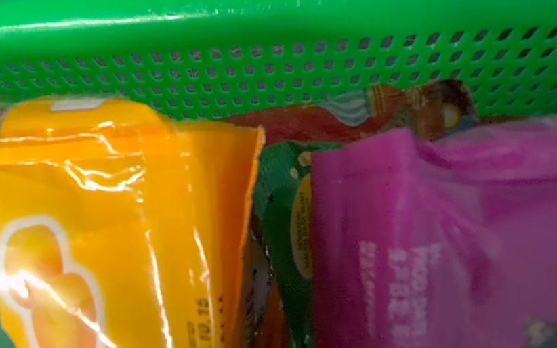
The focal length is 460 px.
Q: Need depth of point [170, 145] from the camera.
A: 8.8 cm
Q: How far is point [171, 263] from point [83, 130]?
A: 3.3 cm
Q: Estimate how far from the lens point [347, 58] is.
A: 16.9 cm
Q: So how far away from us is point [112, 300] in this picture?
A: 9.2 cm
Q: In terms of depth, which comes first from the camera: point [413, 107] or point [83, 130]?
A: point [83, 130]
